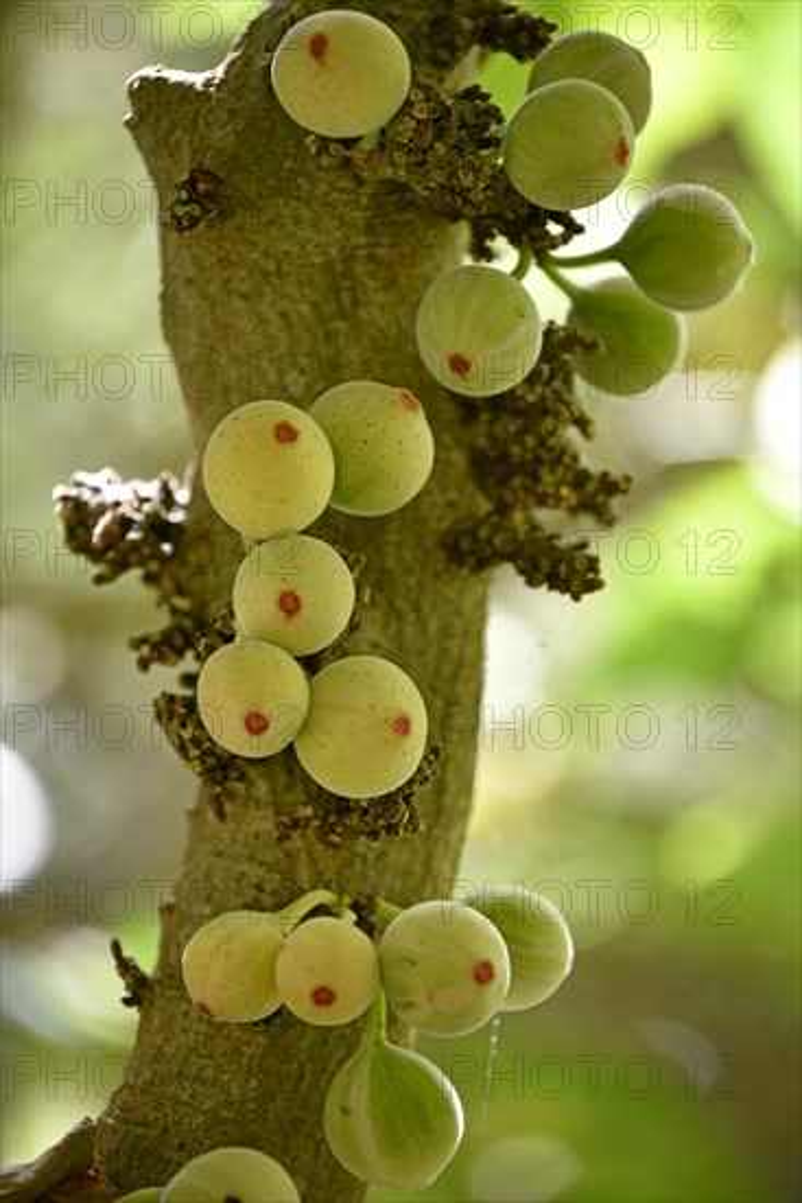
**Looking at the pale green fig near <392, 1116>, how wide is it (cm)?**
2.5 centimetres

